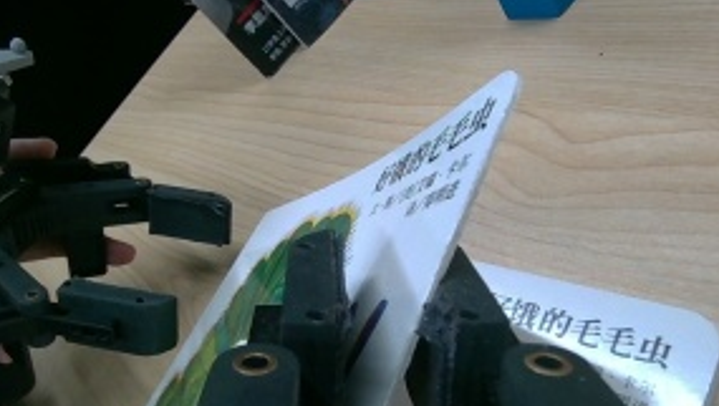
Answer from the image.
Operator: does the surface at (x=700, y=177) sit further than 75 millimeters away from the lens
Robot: yes
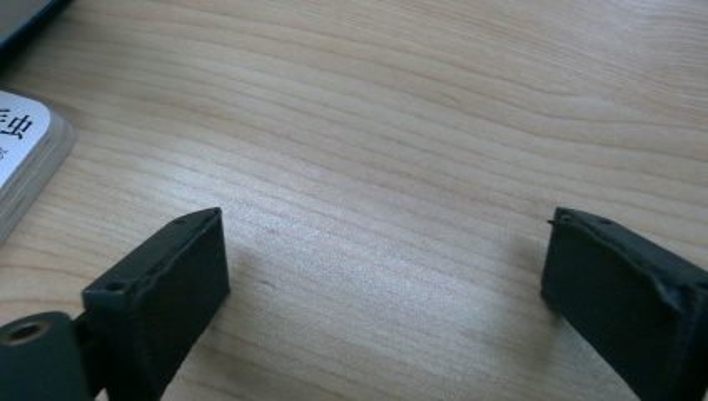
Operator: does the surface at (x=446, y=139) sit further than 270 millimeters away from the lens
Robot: no
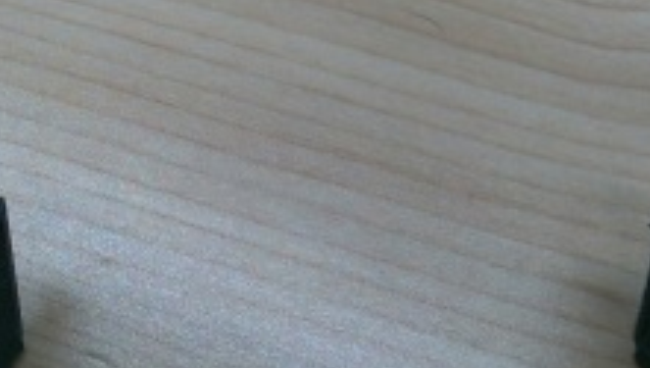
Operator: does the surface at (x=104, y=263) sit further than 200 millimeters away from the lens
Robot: no
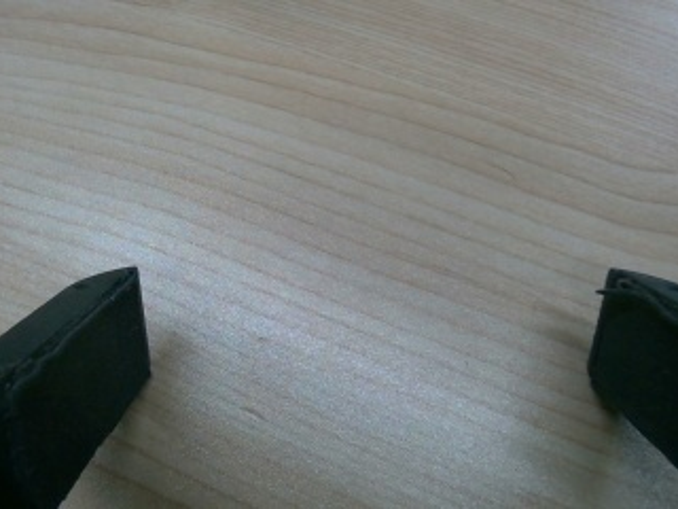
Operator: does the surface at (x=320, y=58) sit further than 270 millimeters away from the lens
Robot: no
